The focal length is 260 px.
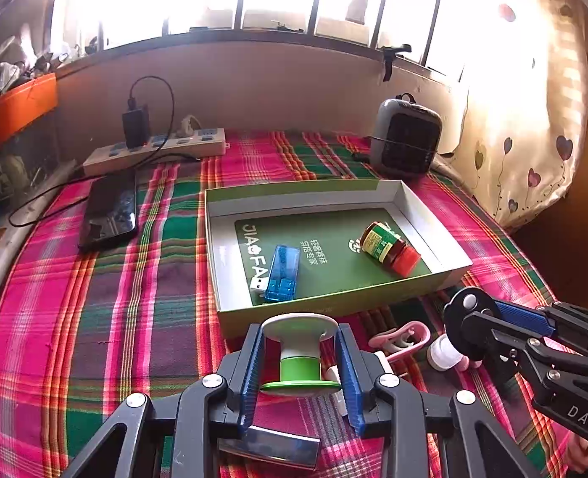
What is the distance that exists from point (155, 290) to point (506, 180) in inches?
28.39

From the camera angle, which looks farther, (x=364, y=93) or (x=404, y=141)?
(x=364, y=93)

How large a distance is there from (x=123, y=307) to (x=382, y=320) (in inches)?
8.50

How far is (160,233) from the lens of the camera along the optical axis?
0.24m

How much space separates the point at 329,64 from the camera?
438mm

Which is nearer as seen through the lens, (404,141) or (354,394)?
(354,394)

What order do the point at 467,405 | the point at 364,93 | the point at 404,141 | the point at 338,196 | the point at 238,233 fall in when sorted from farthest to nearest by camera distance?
1. the point at 364,93
2. the point at 404,141
3. the point at 338,196
4. the point at 238,233
5. the point at 467,405

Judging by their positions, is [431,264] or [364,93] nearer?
[431,264]

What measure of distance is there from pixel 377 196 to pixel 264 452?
0.30 meters

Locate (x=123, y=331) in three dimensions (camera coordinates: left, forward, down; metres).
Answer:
(0.134, 0.160, 0.068)

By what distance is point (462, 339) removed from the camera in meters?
0.12

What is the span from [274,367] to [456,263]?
0.21 metres

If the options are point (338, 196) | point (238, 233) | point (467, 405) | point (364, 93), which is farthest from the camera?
point (364, 93)

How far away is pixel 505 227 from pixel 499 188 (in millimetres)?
99

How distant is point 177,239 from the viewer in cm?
23.7

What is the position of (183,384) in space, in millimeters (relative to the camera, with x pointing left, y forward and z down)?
(74, 140, 95)

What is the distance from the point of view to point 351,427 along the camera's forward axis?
131 millimetres

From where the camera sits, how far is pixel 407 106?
344mm

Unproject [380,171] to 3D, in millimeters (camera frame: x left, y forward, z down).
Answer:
(-147, 418, -119)

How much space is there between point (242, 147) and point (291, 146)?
0.287ft

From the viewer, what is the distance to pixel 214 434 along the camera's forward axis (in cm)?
5.9

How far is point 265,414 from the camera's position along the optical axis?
13.4cm

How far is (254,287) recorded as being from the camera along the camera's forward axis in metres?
0.20
